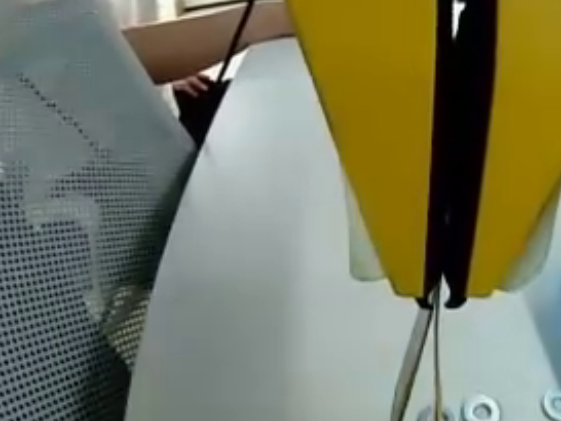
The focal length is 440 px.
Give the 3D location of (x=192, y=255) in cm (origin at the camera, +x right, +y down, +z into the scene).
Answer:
(-5.0, 2.4, 23.9)

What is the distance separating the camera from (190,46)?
1.693 ft

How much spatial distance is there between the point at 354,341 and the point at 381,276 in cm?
13.5

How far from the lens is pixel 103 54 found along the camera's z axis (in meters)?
0.272

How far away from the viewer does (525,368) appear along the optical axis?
150mm

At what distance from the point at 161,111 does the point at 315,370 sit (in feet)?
0.738

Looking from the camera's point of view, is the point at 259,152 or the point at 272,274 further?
the point at 259,152

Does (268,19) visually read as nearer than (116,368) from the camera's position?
No

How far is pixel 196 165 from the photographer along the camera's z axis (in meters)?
0.314

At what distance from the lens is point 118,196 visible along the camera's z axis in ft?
0.872

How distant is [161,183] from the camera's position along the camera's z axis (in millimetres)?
304

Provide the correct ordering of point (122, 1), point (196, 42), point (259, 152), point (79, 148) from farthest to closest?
point (122, 1) → point (196, 42) → point (259, 152) → point (79, 148)

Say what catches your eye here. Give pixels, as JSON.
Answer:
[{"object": "tweezers", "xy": [412, 366]}]

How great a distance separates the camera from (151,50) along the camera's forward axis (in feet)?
1.685

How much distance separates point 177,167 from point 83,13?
0.450ft

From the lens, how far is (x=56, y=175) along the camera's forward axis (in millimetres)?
228

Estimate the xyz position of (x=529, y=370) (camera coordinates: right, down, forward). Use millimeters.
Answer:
(100, 67, 149)

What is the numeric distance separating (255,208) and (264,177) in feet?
0.107
